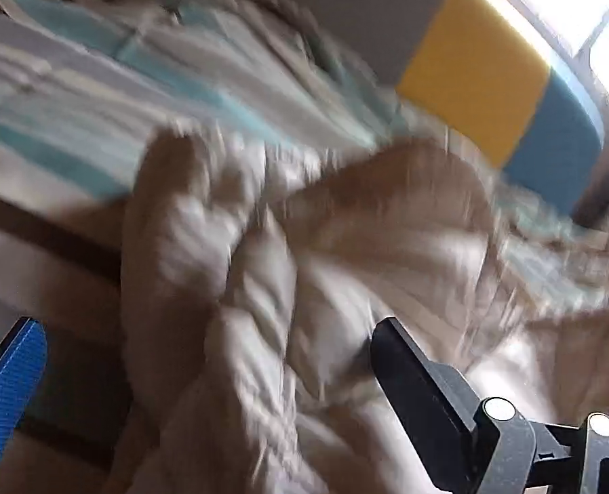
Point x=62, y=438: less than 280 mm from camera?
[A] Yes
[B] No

A

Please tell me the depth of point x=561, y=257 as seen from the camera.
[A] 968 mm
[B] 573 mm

A

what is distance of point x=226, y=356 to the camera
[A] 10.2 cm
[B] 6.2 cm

A

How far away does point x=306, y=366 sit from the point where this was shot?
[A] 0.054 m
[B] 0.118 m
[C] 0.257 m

B

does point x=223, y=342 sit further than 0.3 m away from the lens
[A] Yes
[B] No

B

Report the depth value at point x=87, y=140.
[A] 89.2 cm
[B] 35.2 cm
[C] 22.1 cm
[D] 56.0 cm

C

